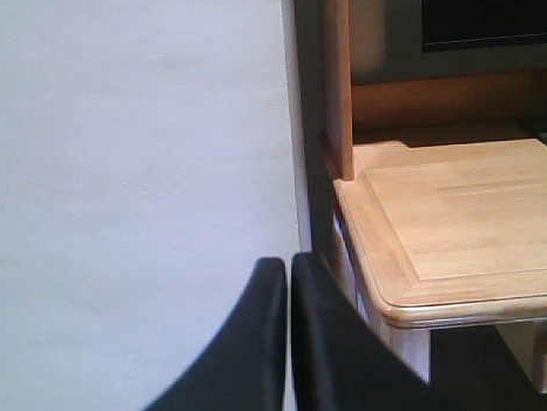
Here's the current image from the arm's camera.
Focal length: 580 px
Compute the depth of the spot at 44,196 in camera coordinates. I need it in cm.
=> 78.9 cm
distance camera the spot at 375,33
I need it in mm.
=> 965 mm
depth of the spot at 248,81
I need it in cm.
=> 73.2 cm
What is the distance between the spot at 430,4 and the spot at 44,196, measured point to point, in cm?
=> 57.8 cm
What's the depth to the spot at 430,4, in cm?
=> 76.6 cm
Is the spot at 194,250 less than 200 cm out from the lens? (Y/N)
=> Y
